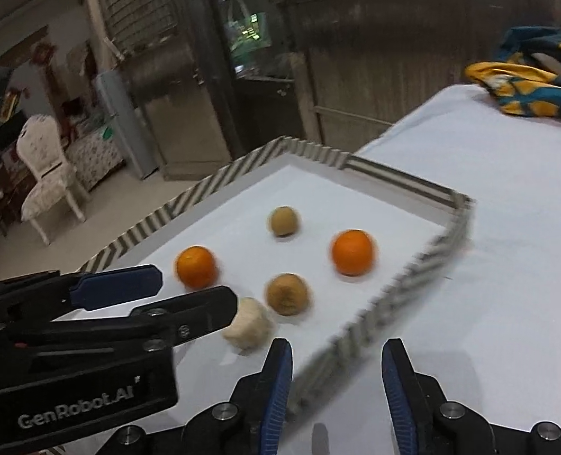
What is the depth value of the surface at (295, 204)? roughly 311 millimeters
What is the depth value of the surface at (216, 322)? roughly 134 millimeters
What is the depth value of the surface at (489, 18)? roughly 479 millimeters
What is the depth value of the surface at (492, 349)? roughly 151 millimeters
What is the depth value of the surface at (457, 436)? roughly 55 millimeters
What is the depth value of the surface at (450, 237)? roughly 192 millimeters
